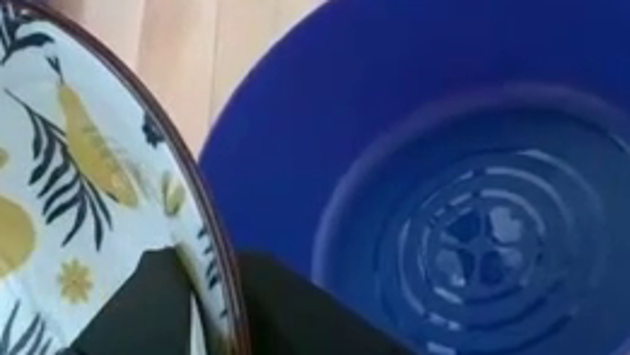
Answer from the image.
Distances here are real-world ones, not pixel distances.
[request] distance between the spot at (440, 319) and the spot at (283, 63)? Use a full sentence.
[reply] Measured in 3D, the distance from the spot at (440, 319) to the spot at (283, 63) is 3.1 inches.
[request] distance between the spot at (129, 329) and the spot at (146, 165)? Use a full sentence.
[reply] Measured in 3D, the distance from the spot at (129, 329) to the spot at (146, 165) is 1.3 inches.
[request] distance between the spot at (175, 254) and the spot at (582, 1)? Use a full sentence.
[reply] Measured in 3D, the distance from the spot at (175, 254) to the spot at (582, 1) is 5.2 inches.
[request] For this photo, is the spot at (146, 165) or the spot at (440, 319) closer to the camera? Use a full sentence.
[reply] Looking at the spot at (146, 165) and the spot at (440, 319), the camera sits closer to the spot at (146, 165).
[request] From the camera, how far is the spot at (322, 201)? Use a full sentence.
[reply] In camera coordinates, the spot at (322, 201) has a depth of 9.3 inches.
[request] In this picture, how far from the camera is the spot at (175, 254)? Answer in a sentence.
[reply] The camera's distance to the spot at (175, 254) comes out to 4.0 inches.
